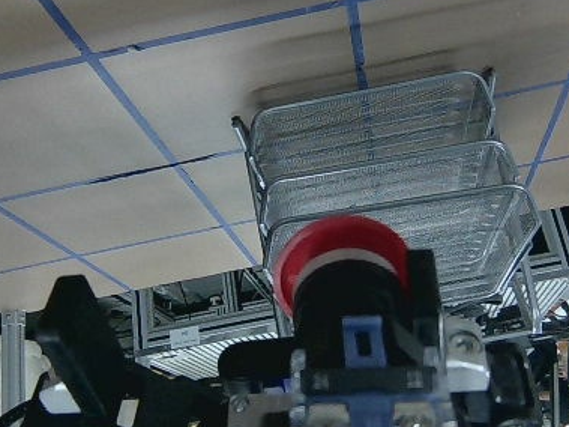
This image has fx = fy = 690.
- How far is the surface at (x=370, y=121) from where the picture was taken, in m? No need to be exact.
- 0.79 metres.
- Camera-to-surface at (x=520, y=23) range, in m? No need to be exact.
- 0.68 metres.
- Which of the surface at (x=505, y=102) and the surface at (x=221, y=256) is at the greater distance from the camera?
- The surface at (x=221, y=256).
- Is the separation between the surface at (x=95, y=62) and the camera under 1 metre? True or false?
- True.
